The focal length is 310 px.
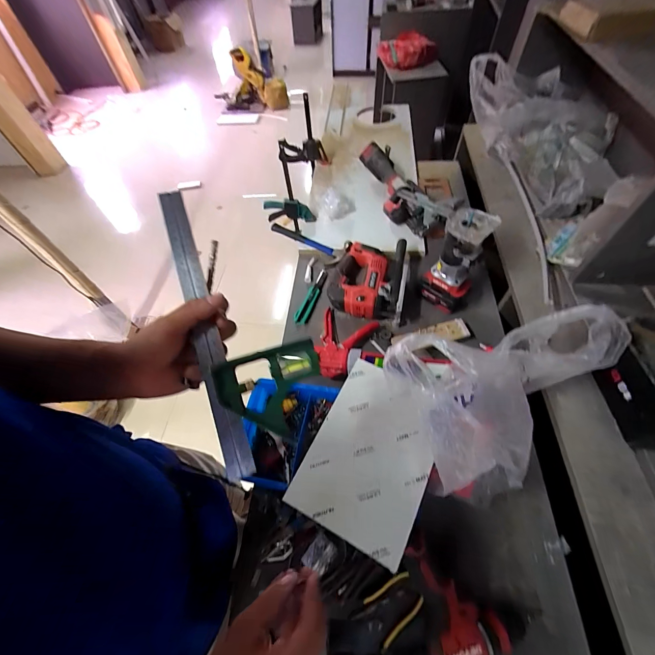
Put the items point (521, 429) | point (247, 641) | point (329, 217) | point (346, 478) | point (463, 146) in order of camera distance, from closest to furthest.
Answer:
point (247, 641) < point (521, 429) < point (346, 478) < point (329, 217) < point (463, 146)

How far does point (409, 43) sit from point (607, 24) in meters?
1.856

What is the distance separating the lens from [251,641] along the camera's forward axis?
272 millimetres

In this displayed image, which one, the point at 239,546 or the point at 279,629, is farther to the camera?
the point at 239,546

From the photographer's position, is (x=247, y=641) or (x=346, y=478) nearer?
(x=247, y=641)

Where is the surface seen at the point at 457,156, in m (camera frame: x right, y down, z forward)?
(0.529, -0.694, 1.246)

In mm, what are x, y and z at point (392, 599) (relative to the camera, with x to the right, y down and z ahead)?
(106, 447, 504)

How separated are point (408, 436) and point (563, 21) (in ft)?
3.448

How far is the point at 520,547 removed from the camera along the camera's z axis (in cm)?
54.2

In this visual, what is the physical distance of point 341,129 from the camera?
4.826ft

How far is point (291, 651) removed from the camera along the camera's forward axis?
0.265m

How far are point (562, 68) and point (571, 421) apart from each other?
1163 mm

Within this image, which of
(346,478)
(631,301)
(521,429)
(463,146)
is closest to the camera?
(521,429)

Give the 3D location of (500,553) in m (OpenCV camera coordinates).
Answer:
(0.301, 0.394, 0.538)

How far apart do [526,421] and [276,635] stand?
17.08 inches

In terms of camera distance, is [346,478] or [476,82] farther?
[476,82]

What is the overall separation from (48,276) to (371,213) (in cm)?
131.0

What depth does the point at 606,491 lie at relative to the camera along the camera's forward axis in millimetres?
497

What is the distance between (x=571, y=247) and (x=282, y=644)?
93.6 cm

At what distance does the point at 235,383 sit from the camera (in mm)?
293

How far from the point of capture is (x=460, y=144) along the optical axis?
3.916 feet

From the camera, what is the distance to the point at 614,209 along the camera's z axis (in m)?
0.653

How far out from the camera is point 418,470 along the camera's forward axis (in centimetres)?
52.8
